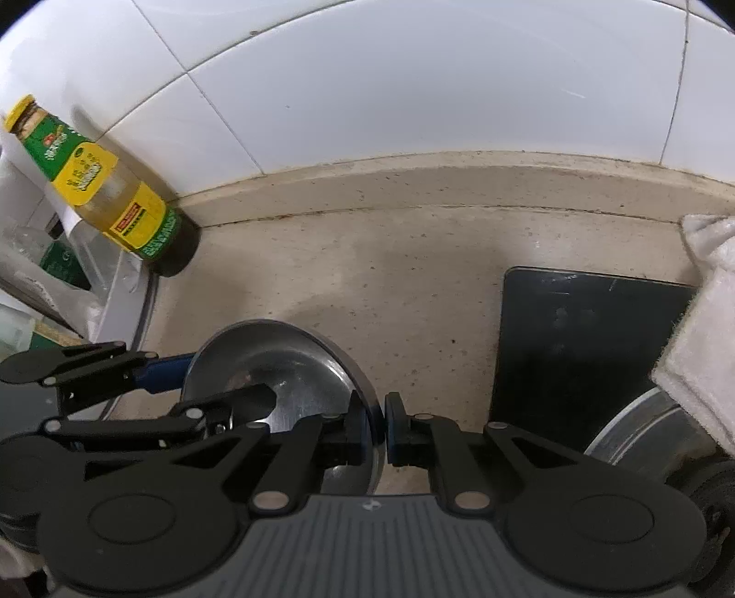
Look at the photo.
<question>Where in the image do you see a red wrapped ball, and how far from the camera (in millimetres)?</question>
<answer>Not in this picture.</answer>
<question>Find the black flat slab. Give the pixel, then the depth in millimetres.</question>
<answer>584,345, 173 mm</answer>
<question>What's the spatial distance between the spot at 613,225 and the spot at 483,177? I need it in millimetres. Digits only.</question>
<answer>106</answer>
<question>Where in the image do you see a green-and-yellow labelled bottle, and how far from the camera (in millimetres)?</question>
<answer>110,203, 236 mm</answer>
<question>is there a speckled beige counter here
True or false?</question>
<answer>True.</answer>
